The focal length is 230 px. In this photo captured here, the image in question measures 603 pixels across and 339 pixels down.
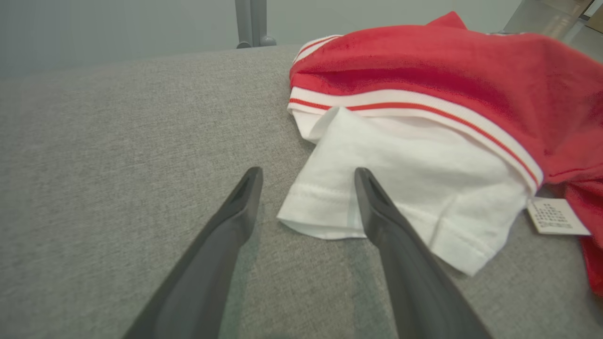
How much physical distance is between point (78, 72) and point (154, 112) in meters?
0.08

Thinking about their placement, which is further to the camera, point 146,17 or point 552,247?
point 146,17

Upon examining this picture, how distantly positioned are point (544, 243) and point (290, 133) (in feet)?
0.55

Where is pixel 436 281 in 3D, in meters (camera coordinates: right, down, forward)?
(0.036, 0.031, 0.060)

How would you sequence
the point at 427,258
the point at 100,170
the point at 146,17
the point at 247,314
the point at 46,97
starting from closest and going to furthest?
the point at 427,258 → the point at 247,314 → the point at 100,170 → the point at 46,97 → the point at 146,17

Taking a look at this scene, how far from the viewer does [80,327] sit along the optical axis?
7.5 cm

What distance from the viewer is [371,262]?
0.344 ft

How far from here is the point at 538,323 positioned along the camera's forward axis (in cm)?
10.1

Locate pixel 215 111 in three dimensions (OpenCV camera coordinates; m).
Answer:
(-0.056, -0.035, 0.152)

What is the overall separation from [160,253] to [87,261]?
0.03 metres

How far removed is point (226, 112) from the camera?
0.502 feet

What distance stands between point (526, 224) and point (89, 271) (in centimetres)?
22.7

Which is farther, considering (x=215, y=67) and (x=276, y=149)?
(x=215, y=67)

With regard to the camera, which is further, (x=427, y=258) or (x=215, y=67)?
(x=215, y=67)

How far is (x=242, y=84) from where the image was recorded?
175 millimetres

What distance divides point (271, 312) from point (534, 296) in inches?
5.19

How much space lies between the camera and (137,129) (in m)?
0.13

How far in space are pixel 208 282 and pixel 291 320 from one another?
0.136 ft

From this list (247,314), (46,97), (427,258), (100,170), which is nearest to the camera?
(427,258)

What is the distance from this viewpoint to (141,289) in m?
0.09

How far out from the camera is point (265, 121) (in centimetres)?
15.4

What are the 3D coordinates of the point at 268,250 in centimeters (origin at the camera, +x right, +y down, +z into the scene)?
(-1.4, 3.8, 10.2)

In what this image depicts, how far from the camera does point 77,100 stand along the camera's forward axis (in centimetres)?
14.0
